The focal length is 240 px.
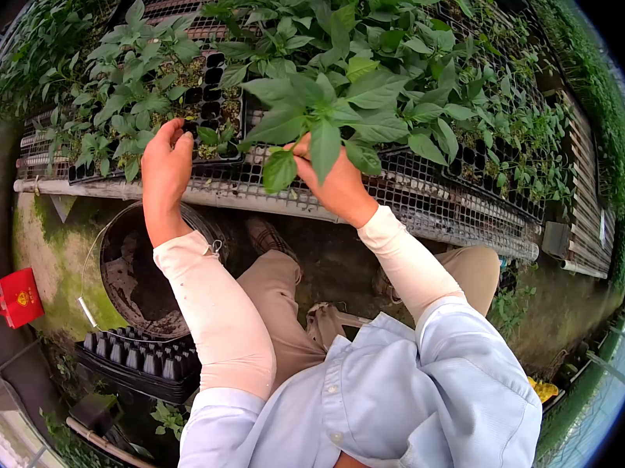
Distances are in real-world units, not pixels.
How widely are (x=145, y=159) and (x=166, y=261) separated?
125 mm

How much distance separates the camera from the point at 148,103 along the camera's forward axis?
0.26 meters

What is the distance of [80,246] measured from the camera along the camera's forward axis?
69.5cm

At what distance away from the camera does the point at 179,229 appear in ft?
0.77

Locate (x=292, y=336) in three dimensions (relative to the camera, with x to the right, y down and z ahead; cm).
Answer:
(-3.0, 15.9, 34.8)

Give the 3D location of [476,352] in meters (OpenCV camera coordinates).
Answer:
(0.145, 0.100, 0.154)

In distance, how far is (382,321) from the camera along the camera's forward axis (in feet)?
1.62

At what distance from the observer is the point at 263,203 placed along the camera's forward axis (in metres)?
0.49

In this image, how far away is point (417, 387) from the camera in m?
0.16

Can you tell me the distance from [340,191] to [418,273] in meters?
0.16

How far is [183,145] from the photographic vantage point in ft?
0.81

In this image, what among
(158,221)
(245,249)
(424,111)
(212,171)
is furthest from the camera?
(245,249)

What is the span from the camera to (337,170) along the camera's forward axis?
290 millimetres

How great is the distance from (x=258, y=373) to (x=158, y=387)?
0.23m

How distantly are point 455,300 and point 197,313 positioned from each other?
0.32 m

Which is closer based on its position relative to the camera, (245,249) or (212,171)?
(212,171)

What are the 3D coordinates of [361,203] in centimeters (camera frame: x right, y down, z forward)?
(6.3, -4.0, 30.6)

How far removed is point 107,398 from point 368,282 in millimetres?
1829

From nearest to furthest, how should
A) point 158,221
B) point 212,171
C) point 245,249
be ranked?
point 158,221
point 212,171
point 245,249

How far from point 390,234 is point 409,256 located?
0.04 m

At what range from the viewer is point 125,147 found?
0.26 meters

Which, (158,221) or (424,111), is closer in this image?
(158,221)
